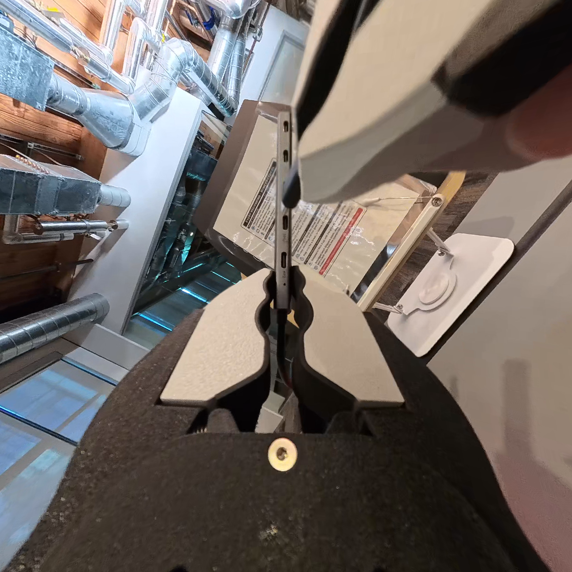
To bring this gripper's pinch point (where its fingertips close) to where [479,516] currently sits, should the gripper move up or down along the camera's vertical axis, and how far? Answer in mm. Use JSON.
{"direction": "down", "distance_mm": 52}

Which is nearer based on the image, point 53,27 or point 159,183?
point 53,27

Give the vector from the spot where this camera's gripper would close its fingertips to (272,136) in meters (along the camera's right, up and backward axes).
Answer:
(-0.021, 0.233, -0.245)

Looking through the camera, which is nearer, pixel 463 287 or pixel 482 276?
pixel 482 276

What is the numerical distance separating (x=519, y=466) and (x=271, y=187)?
1.468ft

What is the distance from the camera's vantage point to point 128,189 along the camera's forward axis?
103.30 inches

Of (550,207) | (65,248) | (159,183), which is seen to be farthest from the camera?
(65,248)

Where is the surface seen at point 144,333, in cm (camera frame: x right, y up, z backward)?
(-198.3, -67.1, -336.7)

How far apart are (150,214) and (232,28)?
2.244m

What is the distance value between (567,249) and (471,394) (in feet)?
0.649

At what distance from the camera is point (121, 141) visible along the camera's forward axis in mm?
2211

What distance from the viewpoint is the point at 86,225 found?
2.212m

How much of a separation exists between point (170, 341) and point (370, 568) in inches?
2.81

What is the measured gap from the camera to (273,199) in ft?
1.339

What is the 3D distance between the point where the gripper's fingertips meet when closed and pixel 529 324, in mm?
307

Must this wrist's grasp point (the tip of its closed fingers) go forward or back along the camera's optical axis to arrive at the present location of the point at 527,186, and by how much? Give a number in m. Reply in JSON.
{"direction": "forward", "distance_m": 0.228}

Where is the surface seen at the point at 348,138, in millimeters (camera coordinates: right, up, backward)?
(13, 30, -49)

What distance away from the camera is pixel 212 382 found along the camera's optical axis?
6.7 centimetres

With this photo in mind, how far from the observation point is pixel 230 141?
1.684 feet

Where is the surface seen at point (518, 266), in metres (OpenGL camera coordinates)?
(0.307, 0.025, -0.317)

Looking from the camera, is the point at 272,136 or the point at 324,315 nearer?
the point at 324,315

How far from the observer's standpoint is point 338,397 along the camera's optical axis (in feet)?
0.213

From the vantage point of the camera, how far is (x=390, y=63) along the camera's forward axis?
3.9 centimetres

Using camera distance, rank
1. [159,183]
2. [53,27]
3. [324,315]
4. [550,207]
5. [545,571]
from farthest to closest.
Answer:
[159,183], [53,27], [550,207], [324,315], [545,571]

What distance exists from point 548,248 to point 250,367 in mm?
406

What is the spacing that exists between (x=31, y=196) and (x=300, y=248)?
228.4 centimetres

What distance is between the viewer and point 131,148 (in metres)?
2.346
